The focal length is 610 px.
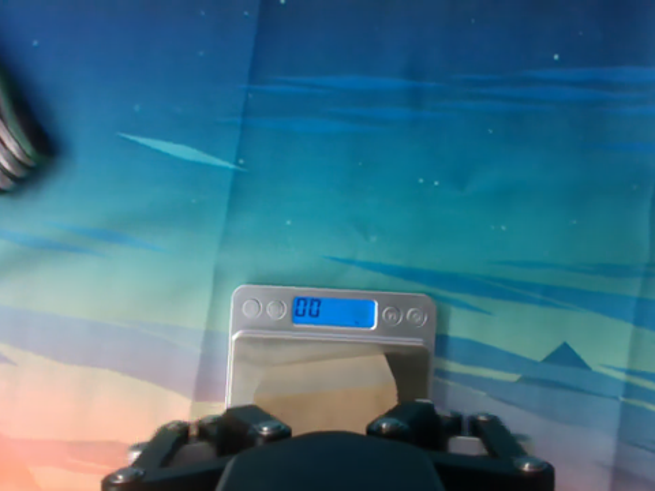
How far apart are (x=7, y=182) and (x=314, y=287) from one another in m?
0.163

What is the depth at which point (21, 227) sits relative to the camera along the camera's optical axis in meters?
0.327

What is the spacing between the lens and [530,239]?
32.1 centimetres

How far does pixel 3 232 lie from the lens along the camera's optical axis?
0.327m

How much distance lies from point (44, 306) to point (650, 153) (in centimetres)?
32.6

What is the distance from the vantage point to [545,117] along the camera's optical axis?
1.051ft

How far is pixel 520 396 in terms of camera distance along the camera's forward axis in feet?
1.055

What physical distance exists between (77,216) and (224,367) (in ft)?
0.363

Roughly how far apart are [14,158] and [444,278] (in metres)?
0.225

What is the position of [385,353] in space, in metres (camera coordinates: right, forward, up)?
(0.030, 0.313, -0.055)

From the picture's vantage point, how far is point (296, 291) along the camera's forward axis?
0.317m

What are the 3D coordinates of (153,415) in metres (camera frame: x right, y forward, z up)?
(-0.091, 0.326, -0.089)

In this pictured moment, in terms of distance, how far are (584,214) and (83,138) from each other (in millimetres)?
265

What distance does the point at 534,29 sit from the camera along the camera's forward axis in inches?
12.61

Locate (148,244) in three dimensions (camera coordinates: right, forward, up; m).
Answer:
(-0.094, 0.326, 0.000)

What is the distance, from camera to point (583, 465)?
0.321 meters

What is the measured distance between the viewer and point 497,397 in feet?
1.056

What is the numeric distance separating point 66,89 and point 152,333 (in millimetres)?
136
